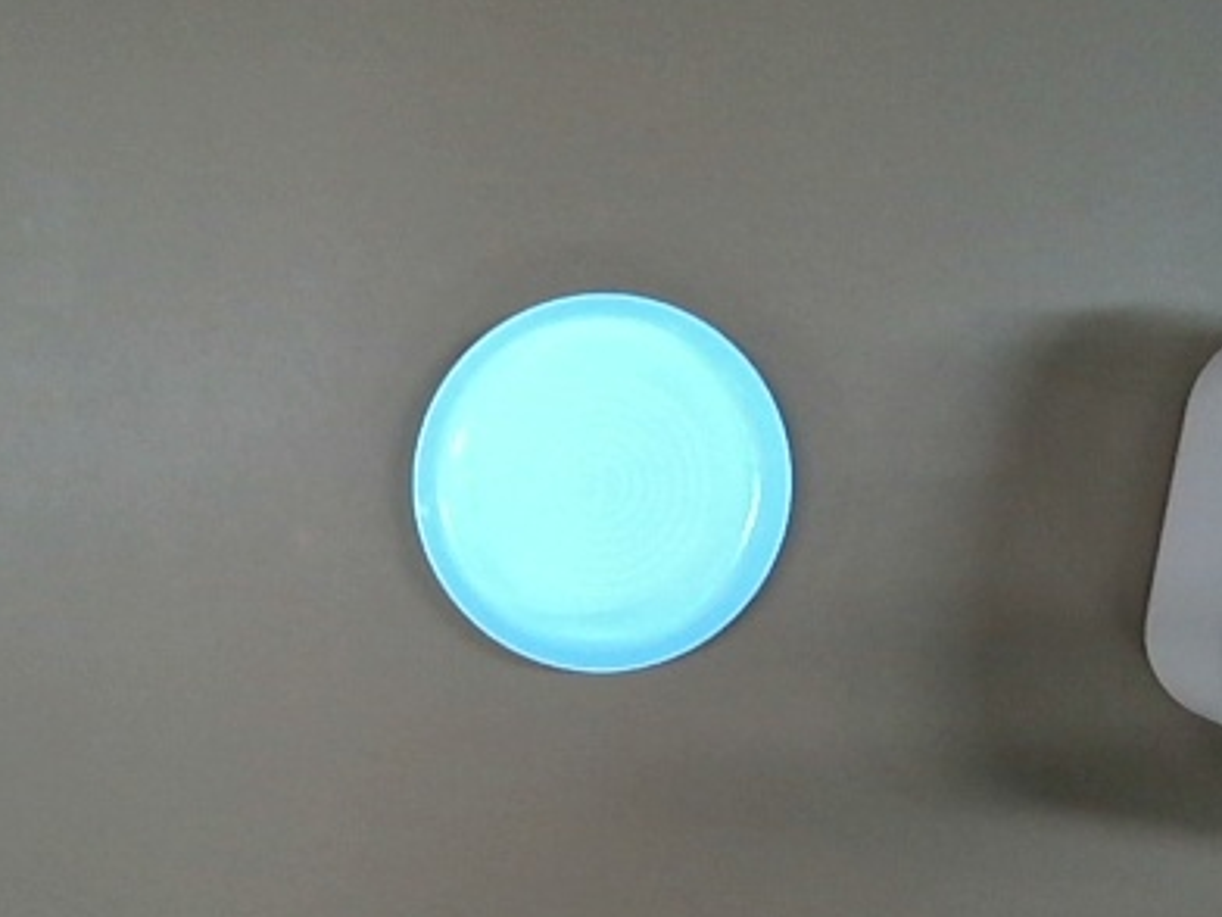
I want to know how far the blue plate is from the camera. Approximately 60.7 cm.
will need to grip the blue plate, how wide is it My estimate is 18.5 cm.
